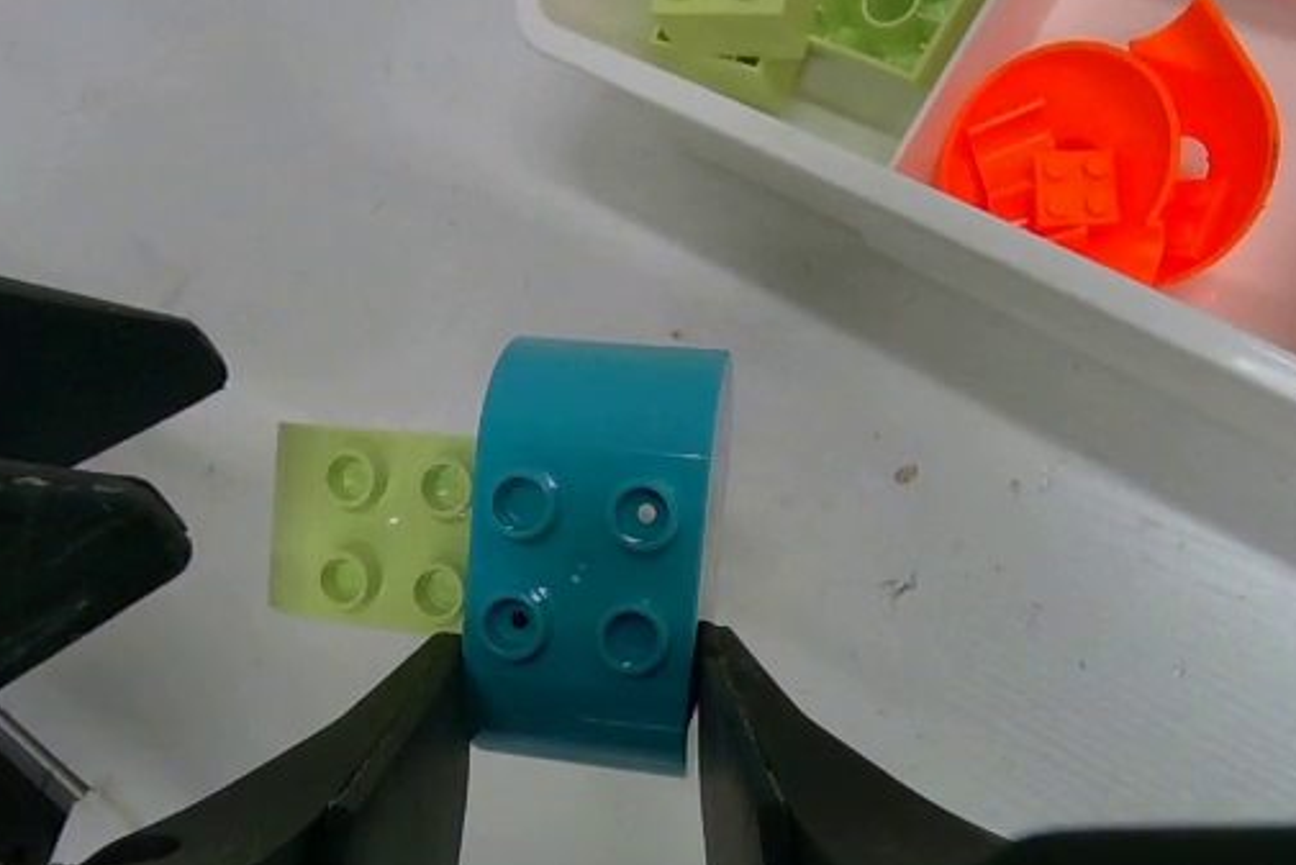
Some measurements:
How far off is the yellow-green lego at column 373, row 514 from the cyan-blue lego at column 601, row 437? 0.045 m
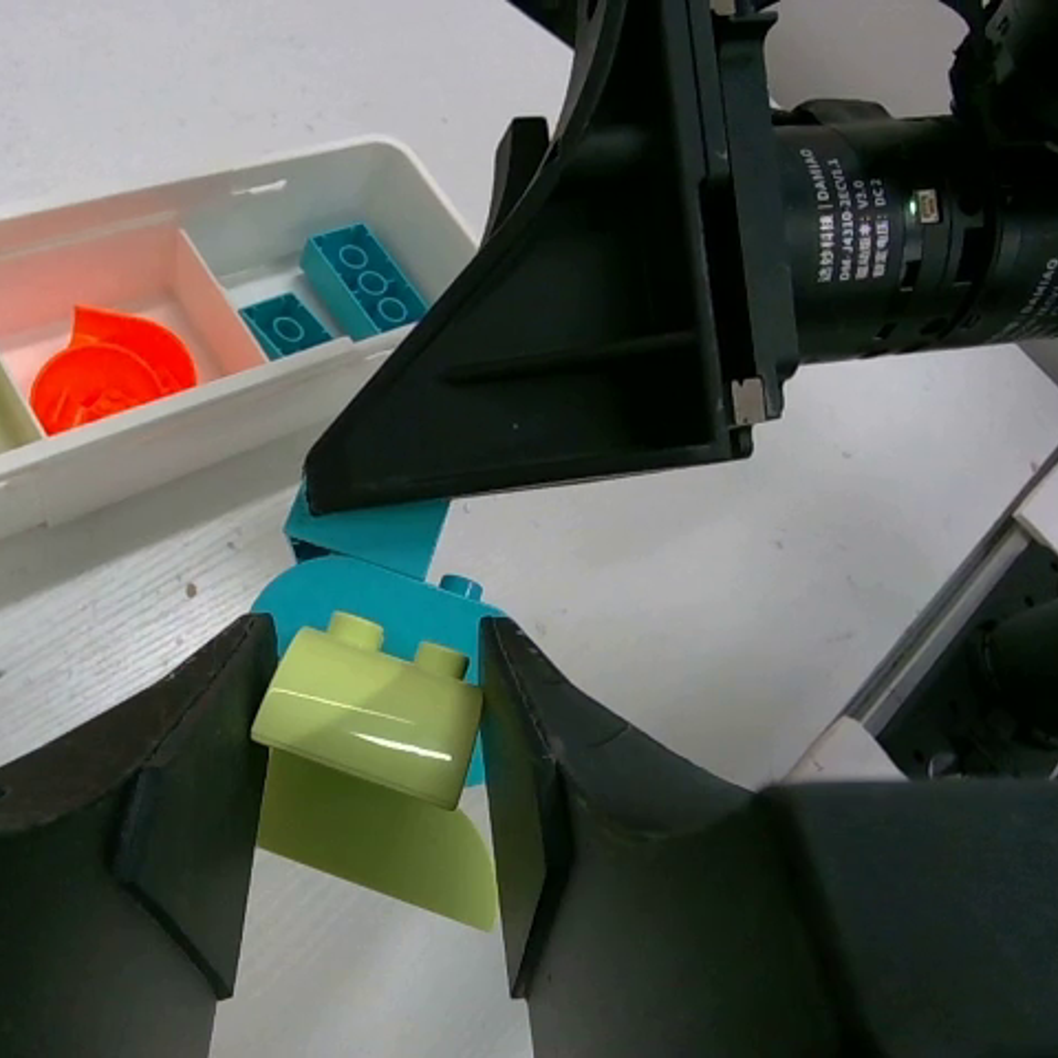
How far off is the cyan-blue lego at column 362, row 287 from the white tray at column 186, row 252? 0.081 m
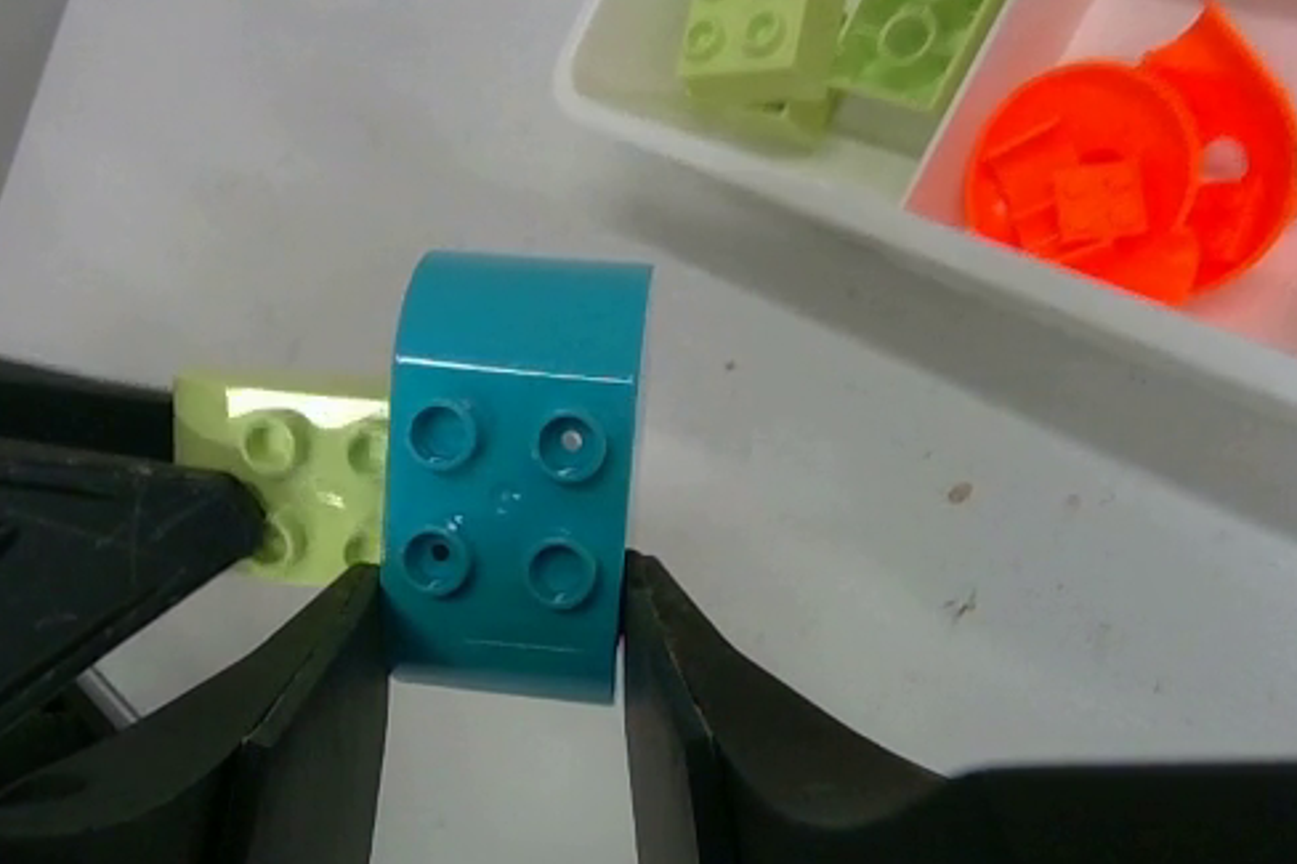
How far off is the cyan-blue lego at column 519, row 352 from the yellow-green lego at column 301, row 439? 0.044 m
